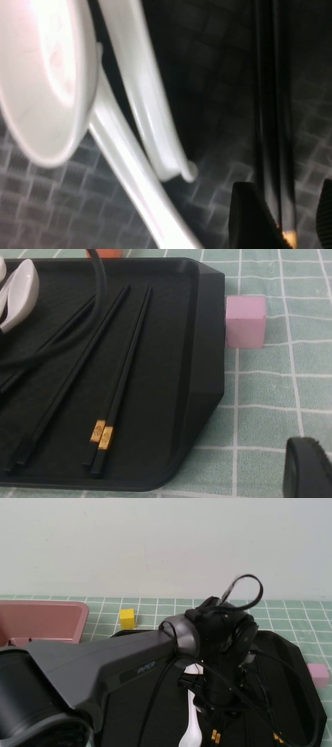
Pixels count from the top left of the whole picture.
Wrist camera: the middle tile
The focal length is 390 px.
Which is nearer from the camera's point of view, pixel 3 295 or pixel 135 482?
pixel 135 482

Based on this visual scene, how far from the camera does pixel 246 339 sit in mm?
361

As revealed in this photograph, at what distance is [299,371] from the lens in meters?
0.336

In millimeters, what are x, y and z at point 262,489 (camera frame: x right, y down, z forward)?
(63, 76, 256)

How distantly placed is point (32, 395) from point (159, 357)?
114mm

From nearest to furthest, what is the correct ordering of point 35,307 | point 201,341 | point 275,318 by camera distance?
point 201,341 < point 275,318 < point 35,307

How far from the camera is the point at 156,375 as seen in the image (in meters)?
0.346

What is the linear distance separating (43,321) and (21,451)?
172mm

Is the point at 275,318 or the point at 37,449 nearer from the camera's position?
the point at 37,449

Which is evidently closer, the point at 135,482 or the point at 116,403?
the point at 135,482

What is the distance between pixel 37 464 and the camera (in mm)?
293

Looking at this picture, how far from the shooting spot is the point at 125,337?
0.391m

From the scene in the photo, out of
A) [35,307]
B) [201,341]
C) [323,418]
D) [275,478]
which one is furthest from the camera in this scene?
[35,307]

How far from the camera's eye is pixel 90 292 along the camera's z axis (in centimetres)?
46.2

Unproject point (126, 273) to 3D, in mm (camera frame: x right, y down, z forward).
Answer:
(-49, -124, 488)

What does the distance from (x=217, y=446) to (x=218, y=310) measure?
0.440 ft

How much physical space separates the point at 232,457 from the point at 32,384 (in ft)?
0.620

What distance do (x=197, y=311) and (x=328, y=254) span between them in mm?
243

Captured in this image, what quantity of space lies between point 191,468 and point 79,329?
20.9 centimetres

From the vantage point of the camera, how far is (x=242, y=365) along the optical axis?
0.351 m

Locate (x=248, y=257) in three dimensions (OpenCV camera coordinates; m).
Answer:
(0.108, -0.152, 0.511)

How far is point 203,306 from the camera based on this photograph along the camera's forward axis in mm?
370

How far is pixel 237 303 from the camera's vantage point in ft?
1.196
